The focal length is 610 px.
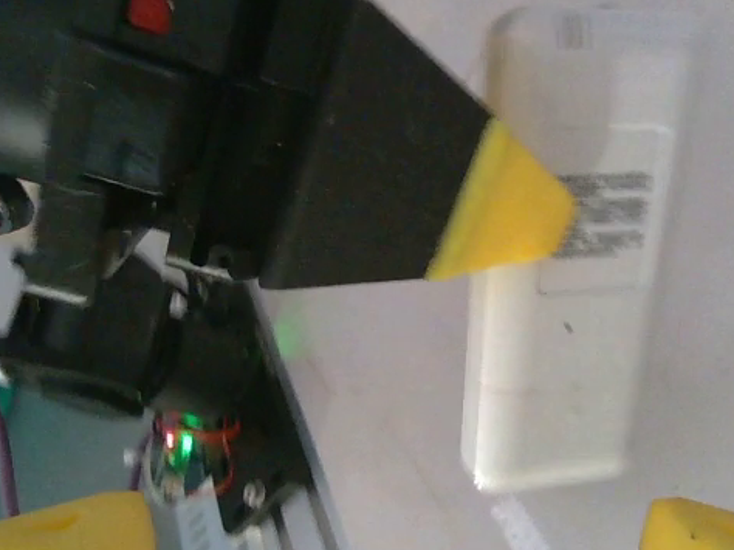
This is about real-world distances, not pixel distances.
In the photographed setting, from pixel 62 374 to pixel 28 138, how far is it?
221mm

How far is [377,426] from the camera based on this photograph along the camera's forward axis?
326 millimetres

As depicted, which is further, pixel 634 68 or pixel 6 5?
pixel 634 68

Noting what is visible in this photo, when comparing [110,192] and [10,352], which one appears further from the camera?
[10,352]

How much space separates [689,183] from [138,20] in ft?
0.796

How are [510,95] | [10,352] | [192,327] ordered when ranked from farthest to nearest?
[192,327], [10,352], [510,95]

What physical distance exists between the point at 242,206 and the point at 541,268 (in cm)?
7.4

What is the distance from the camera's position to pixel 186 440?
0.400 meters

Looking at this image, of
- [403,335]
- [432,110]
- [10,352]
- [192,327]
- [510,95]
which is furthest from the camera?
[192,327]

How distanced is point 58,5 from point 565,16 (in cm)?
10.3

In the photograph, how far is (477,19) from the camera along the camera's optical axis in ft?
1.318

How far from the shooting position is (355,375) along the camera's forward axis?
0.352 meters

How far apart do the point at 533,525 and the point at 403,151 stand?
19.3cm

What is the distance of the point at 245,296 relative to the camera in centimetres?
43.8

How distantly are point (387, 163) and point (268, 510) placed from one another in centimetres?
28.8

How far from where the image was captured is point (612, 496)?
230 mm

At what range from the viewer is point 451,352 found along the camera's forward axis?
31.2 centimetres

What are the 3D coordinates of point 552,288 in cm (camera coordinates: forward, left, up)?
(15.3, -4.7, -0.4)

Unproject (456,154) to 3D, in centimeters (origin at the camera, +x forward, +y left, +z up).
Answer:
(11.9, -1.7, 2.3)

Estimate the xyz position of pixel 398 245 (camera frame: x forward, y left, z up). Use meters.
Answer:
(0.124, -0.006, 0.006)

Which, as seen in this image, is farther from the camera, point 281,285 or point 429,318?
point 429,318

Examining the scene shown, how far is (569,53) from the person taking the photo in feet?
0.452

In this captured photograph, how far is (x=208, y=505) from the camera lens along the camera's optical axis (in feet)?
1.302
